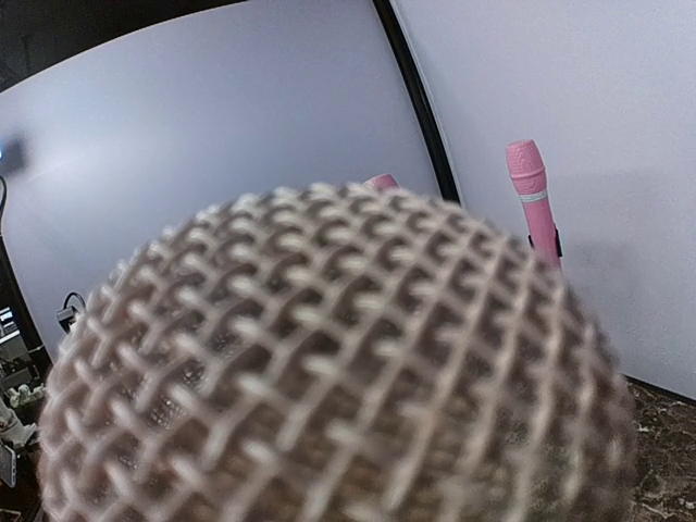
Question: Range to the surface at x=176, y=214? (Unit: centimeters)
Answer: Around 69.5 centimeters.

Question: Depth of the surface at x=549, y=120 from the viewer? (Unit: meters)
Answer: Around 0.530 meters.

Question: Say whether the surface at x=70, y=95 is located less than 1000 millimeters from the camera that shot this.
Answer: Yes.

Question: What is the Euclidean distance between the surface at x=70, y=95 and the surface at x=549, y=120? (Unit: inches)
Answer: Around 36.5 inches.

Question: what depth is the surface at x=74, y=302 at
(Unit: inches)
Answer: Around 25.1 inches.

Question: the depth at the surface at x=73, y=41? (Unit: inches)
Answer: Around 22.4 inches.

